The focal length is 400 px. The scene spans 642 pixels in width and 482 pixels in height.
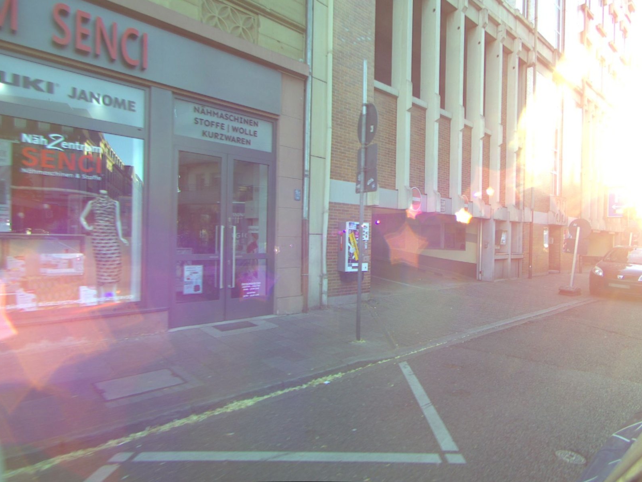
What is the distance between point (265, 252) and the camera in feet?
23.6

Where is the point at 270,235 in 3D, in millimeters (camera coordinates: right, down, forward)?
(-935, -102, 7266)

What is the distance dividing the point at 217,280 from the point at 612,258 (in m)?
12.2

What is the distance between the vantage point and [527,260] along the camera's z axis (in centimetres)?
1545

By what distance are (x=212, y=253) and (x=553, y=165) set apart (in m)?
16.8

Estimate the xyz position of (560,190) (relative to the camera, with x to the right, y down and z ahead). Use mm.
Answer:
(10723, -2195, 18317)

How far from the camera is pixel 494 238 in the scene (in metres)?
13.6

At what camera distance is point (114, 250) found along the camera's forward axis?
577 centimetres

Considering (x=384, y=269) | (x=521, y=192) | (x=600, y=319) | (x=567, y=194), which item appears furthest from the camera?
(x=567, y=194)

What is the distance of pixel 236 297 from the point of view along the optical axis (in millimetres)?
6800

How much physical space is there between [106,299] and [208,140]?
9.33 ft

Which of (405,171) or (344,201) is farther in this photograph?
(405,171)

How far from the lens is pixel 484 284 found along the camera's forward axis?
1232cm

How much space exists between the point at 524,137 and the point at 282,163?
11920 mm

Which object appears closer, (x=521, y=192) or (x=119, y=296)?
(x=119, y=296)

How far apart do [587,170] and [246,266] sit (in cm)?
1886

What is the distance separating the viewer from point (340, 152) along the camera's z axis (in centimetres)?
847

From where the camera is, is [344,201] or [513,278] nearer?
[344,201]

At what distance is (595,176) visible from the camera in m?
21.8

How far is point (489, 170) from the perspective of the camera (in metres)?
13.6

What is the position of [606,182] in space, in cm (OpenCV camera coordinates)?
(1570, -308, 2255)

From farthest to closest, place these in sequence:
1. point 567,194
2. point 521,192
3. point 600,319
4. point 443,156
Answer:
point 567,194 > point 521,192 > point 443,156 > point 600,319

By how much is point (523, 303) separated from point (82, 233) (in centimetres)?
952
